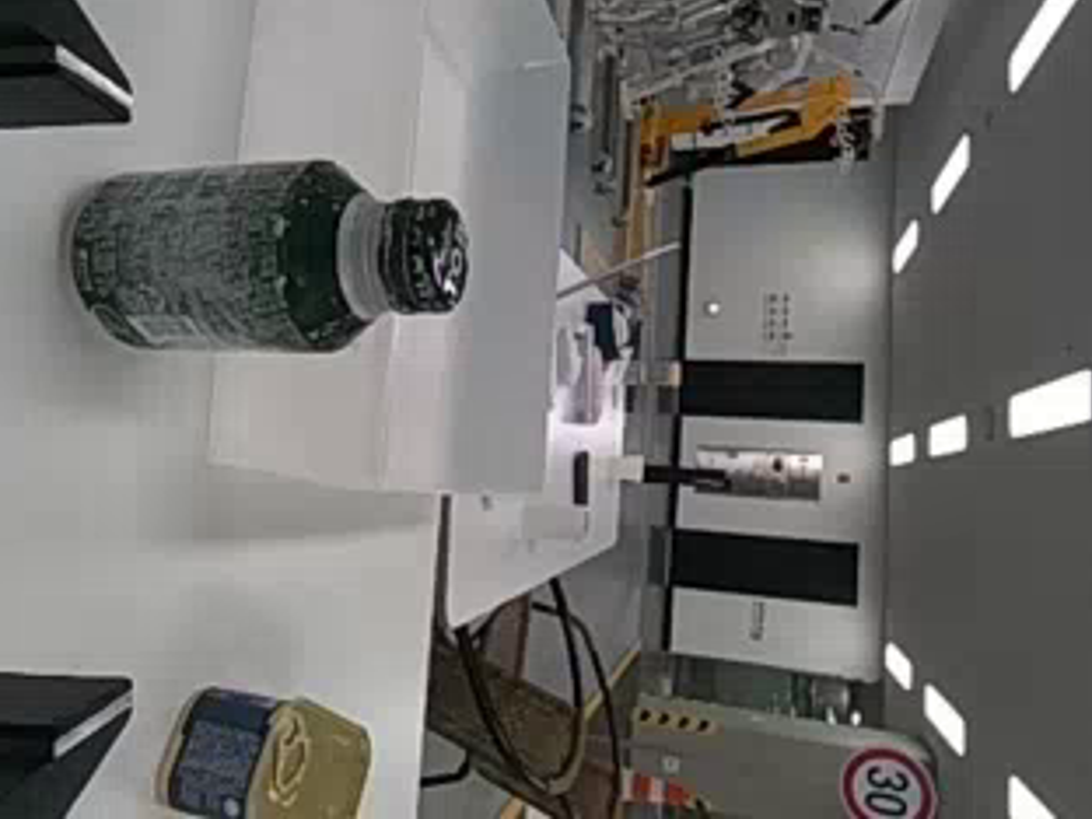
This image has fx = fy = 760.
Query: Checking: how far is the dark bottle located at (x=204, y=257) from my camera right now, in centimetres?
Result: 24.2 cm.
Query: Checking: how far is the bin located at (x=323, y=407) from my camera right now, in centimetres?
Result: 31.8 cm.
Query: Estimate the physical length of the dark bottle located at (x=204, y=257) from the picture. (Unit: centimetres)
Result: 13.8 cm.
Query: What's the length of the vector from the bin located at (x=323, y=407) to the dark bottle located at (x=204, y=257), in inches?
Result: 3.7 in.
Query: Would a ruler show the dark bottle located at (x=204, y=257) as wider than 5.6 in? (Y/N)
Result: N.
